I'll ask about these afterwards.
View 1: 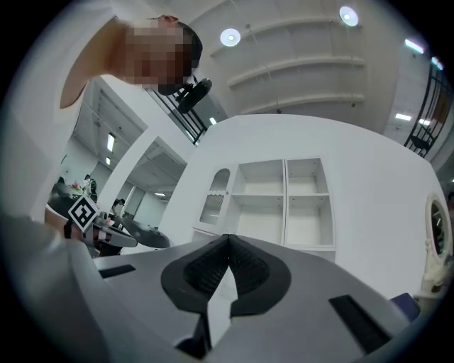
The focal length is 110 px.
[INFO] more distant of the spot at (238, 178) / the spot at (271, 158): the spot at (271, 158)
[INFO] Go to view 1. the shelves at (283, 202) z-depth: 0.62 m
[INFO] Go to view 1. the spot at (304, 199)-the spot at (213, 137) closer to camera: the spot at (304, 199)
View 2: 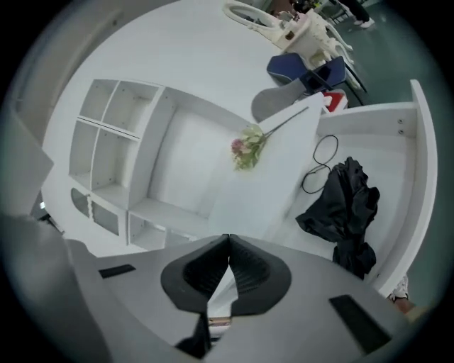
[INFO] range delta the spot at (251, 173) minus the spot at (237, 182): -0.09 m
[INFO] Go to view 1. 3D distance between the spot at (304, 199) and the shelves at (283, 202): 0.16 m
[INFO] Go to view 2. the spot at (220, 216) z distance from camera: 0.56 m
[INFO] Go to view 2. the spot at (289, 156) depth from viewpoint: 0.24 m
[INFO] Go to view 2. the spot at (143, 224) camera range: 0.70 m
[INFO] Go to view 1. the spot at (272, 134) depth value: 1.39 m
